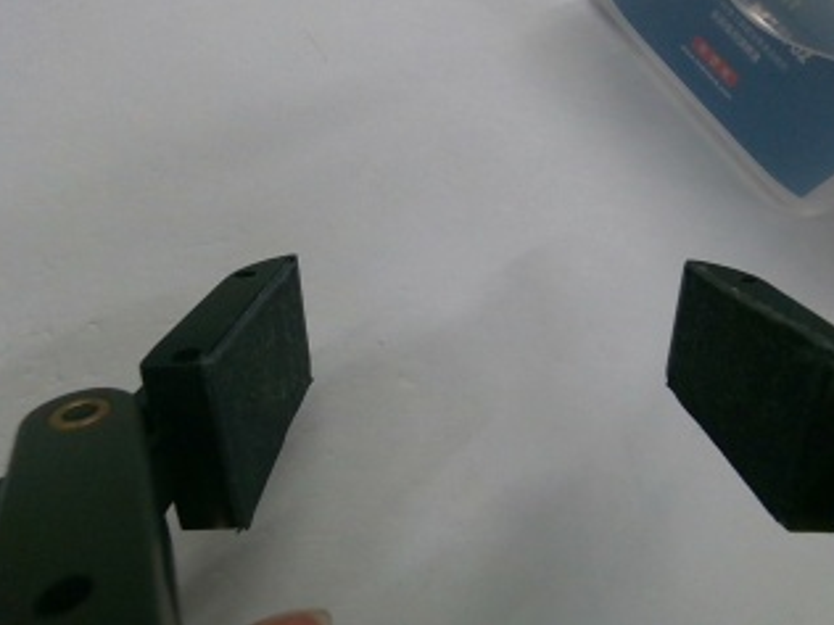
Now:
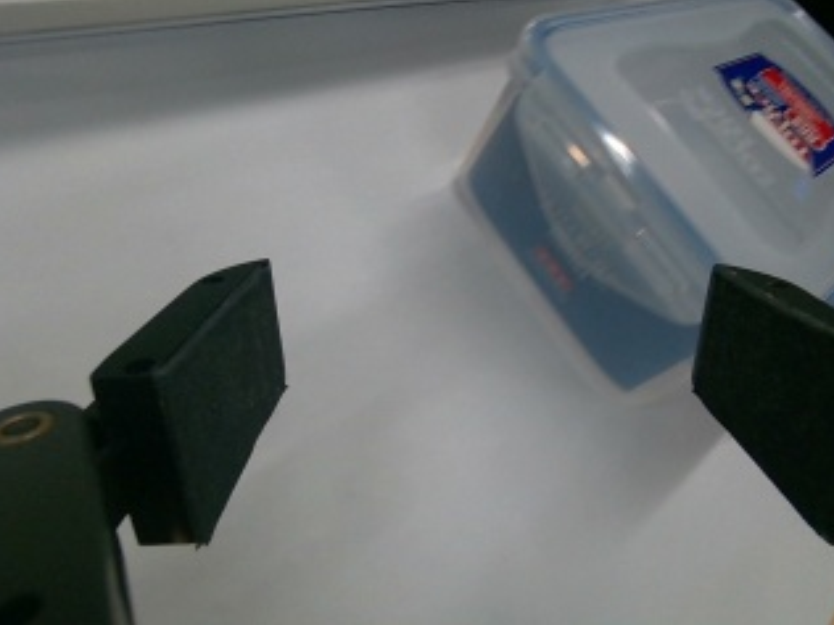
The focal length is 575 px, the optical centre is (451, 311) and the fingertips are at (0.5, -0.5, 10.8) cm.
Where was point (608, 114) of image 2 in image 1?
out of view
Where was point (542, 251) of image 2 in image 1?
[700, 43]
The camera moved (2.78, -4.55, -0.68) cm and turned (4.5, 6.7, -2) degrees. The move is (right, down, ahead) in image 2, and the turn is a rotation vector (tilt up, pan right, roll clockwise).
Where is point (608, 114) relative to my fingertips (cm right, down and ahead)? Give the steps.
Match in image 1: out of view, so can't triangulate
Depth by eye ≈ 16.8 cm
Right of the camera = (x - centre x) · depth / focal length = (608 - 451) · 16.8 / 575 = 4.6 cm
Down from the camera = (y - centre y) · depth / focal length = (114 - 311) · 16.8 / 575 = -5.8 cm
Offset = (right, down, depth) - fingertips = (4.6, -5.8, 16.8) - (0.5, -0.5, 10.8) = (4.1, -5.3, 6.0) cm
Would the fingertips close on that exact spot? no
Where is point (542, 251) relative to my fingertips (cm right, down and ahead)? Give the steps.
Match in image 1: (700, 43)
Lens distortion: small
Corrected for the turn = (700, 43) rotated by (-4.5, -6.7, 2) degrees = (625, 113)
Shift in y = 113 - 251 = -138 px
Pixels from centre = 113 - 311 = -198 px
Depth = (focal length · move down - pixels from centre · move ahead) / shift = (575 · (-4.55) - (-198) · (-0.68)) / (-138) = (-2616.25 - 134.64) / (-138) = -2750.89 / (-138) = 19.9 cm
Right of the camera = (x - centre x) · depth / focal length = (542 - 451) · 19.9 / 575 = 3.1 cm
Down from the camera = (y - centre y) · depth / focal length = (251 - 311) · 19.9 / 575 = -2.1 cm
Offset = (right, down, depth) - fingertips = (3.1, -2.1, 19.9) - (0.5, -0.5, 10.8) = (2.6, -1.6, 9.1) cm
Would the fingertips close on that exact spot? no
